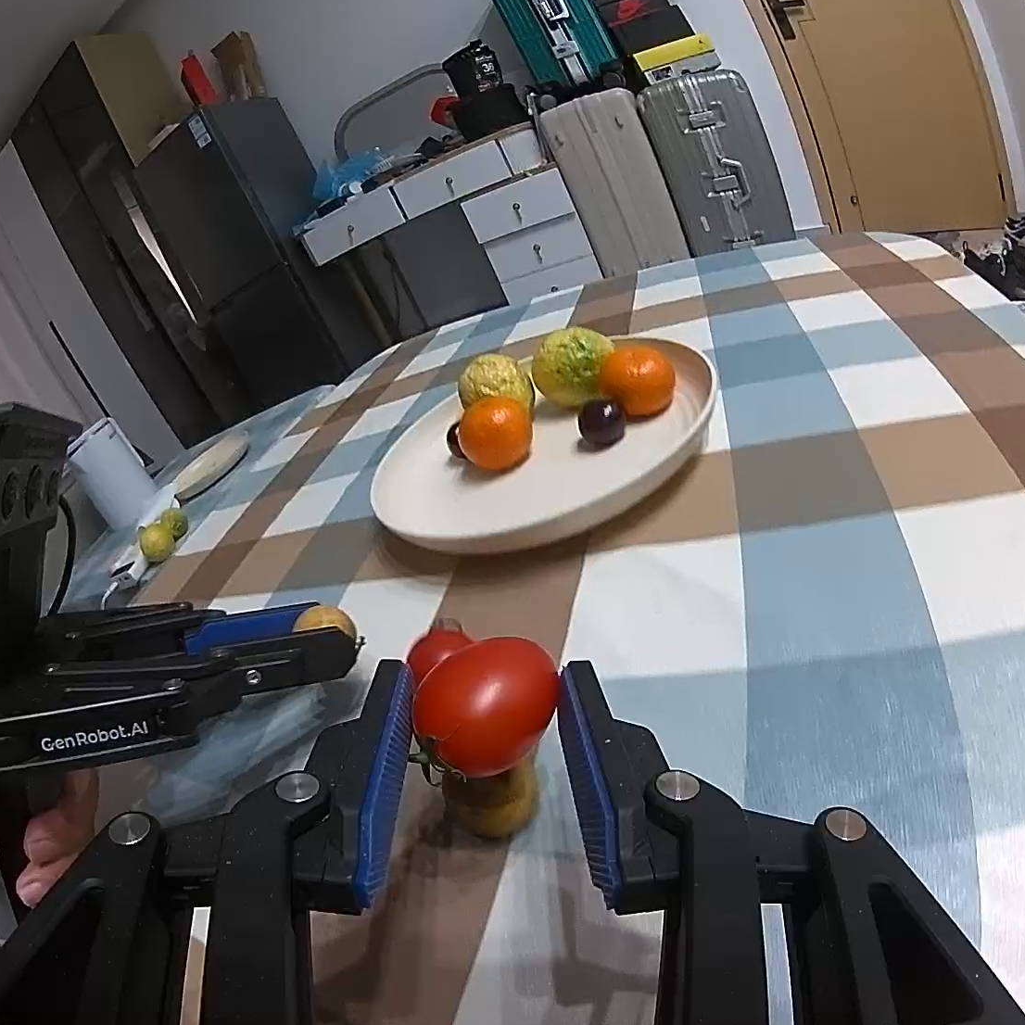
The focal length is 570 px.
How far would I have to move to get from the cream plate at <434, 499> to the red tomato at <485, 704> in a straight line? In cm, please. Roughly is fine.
Roughly 22 centimeters.
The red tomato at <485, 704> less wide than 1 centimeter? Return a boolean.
False
